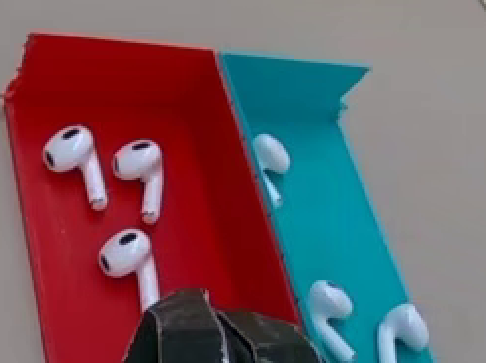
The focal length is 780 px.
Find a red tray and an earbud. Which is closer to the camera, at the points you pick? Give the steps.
Red tray: pixel (131, 91), depth ≈ 29.7 cm
Earbud: pixel (125, 255), depth ≈ 25.7 cm
Compare the depths: 25.7 < 29.7
Closer to the camera: earbud
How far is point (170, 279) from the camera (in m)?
0.270
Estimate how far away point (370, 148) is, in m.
0.344
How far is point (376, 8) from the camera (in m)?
0.402
